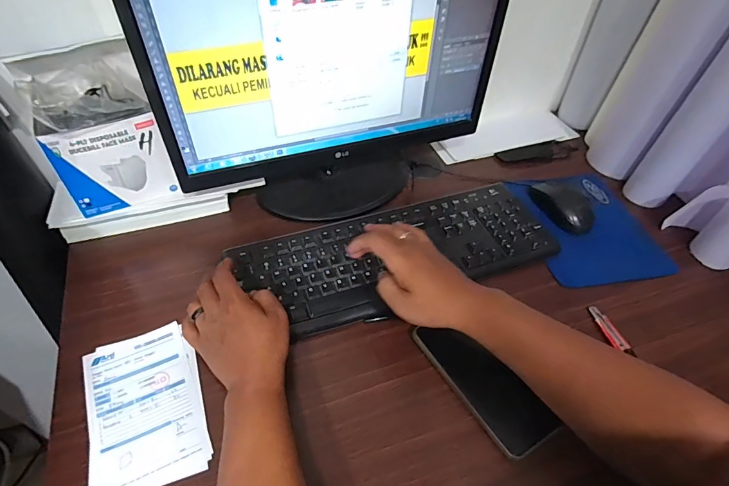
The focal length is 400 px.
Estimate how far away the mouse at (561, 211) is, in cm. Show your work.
Edges: (538, 182), (588, 232)
True size: about 10.7 cm
Apparent size = sqrt((588 - 538)^2 + (232 - 182)^2) = 71 px
Depth = focal length * true size / apparent size = 400 * 10.7 / 71 = 60.3 cm
